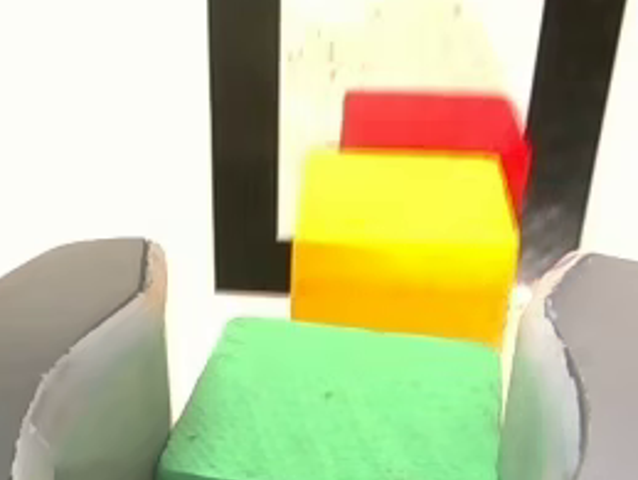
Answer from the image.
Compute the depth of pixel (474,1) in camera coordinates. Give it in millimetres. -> 244 mm
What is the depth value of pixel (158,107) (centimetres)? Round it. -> 26 cm
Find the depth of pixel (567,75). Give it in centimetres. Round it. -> 25 cm
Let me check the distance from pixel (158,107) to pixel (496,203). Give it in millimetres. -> 101 mm
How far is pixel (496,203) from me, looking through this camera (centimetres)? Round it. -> 20 cm
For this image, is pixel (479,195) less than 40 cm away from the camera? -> Yes
